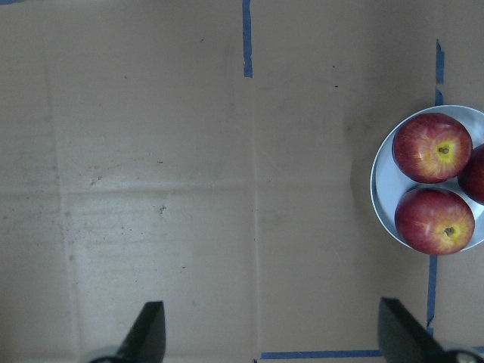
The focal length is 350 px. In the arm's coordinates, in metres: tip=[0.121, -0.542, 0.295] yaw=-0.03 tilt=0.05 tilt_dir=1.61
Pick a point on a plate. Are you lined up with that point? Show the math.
Plate: pixel (389, 183)
Spot straight below the gripper: (255, 214)
Offset right in the image ≈ 0.167 m
Offset up in the image ≈ 0.036 m
Image right, in the arm's axes = (cos(yaw), sin(yaw)) = (cos(-0.03), sin(-0.03)) = (1.000, -0.030)
Image up, in the arm's axes = (-sin(yaw), cos(yaw)) = (0.030, 1.000)
Move = offset right · image right + offset up · image up = 0.167 · (1.000, -0.030) + 0.036 · (0.030, 1.000) = (0.168, 0.031) m
Target = tip + move = (0.121, -0.542) + (0.168, 0.031) = (0.289, -0.511) m
Distance to move = √(0.168² + 0.031²) = 0.171 m
Lined up (within 0.02 m)? 0.171 ≥ 0.02, so no
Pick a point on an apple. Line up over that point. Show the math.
Apple: pixel (432, 144)
Spot straight below the gripper: (255, 214)
Offset right in the image ≈ 0.189 m
Offset up in the image ≈ 0.082 m
Image right, in the arm's axes = (cos(yaw), sin(yaw)) = (cos(-0.03), sin(-0.03)) = (1.000, -0.030)
Image up, in the arm's axes = (-sin(yaw), cos(yaw)) = (0.030, 1.000)
Move = offset right · image right + offset up · image up = 0.189 · (1.000, -0.030) + 0.082 · (0.030, 1.000) = (0.191, 0.076) m
Target = tip + move = (0.121, -0.542) + (0.191, 0.076) = (0.312, -0.466) m
Distance to move = √(0.191² + 0.076²) = 0.206 m
Already lined up (within 0.02 m)? 0.206 ≥ 0.02, so no
